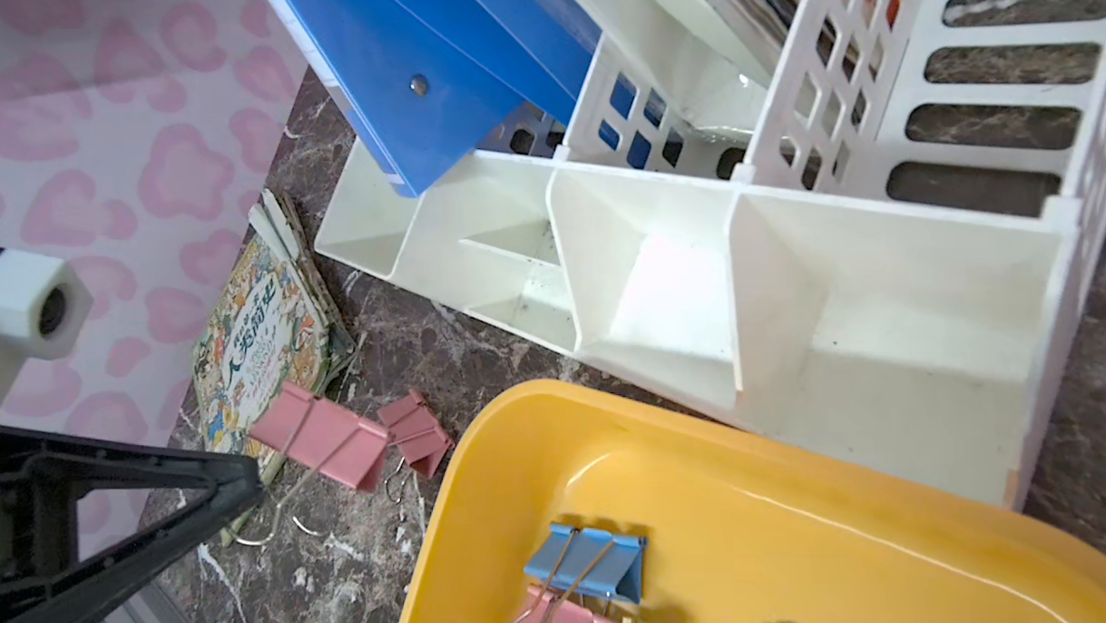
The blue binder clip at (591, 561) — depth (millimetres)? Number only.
263
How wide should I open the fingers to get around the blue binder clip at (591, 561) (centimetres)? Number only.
2.7
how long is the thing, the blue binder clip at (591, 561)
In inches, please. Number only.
1.9
